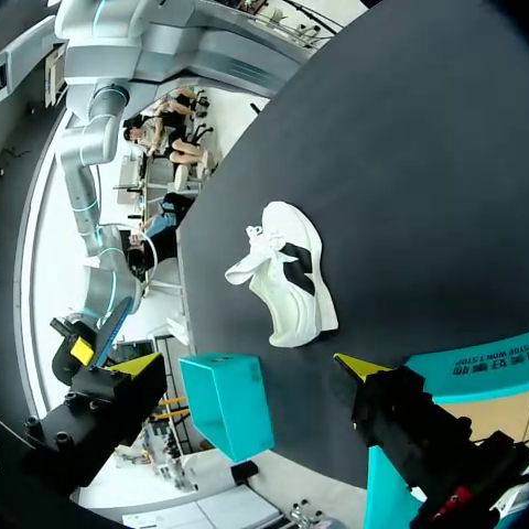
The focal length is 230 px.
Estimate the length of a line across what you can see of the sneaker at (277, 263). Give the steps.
Real size ≈ 23.6 cm
Endpoints: (252, 227), (323, 330)
Apparent size = √((323 − 252)² + (330 − 227)²) = 125 px
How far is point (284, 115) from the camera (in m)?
0.478
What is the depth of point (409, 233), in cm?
27.5
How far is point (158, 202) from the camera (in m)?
2.983
